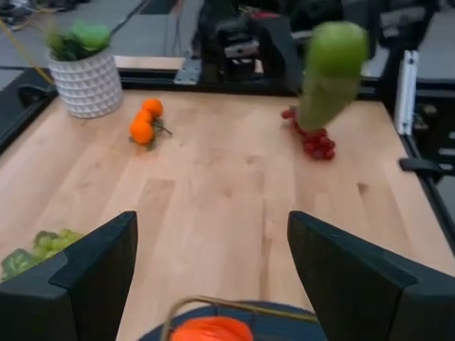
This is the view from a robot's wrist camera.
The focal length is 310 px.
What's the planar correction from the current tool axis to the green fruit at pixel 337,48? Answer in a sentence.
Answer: The alignment correction needed for the green fruit at pixel 337,48 in gripper coordinates is 7.9 centimetres right and 6.3 centimetres up.
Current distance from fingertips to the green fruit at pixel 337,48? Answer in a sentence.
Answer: The Euclidean distance from the gripper fingertips to the green fruit at pixel 337,48 is 13.9 centimetres.
